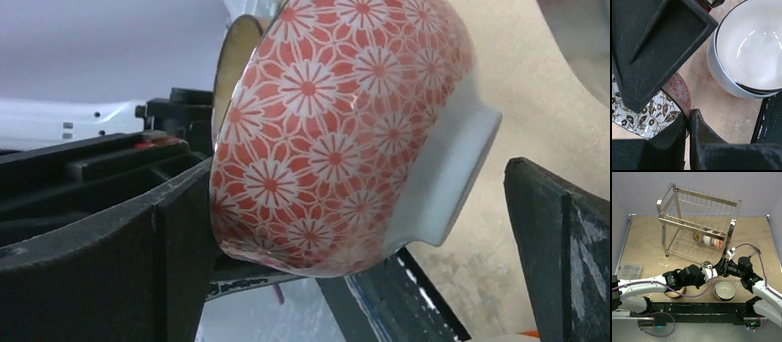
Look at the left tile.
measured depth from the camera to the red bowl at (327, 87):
11.2 cm.
